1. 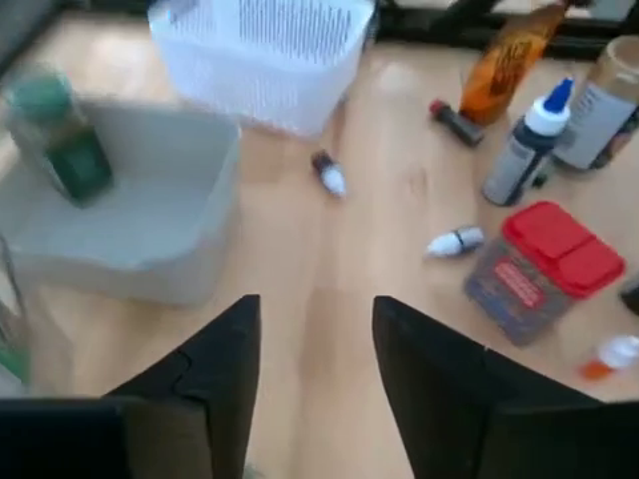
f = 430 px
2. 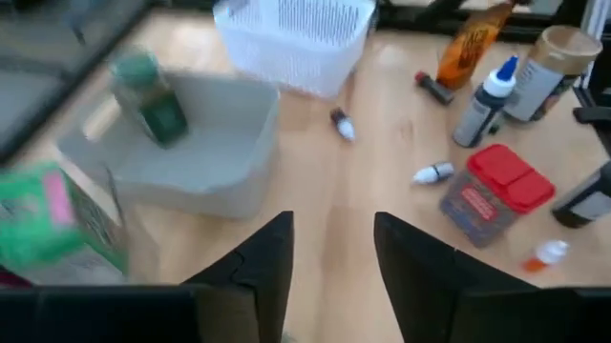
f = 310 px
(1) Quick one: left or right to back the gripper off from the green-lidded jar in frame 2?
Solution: right
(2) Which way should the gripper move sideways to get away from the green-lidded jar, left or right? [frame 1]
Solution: right
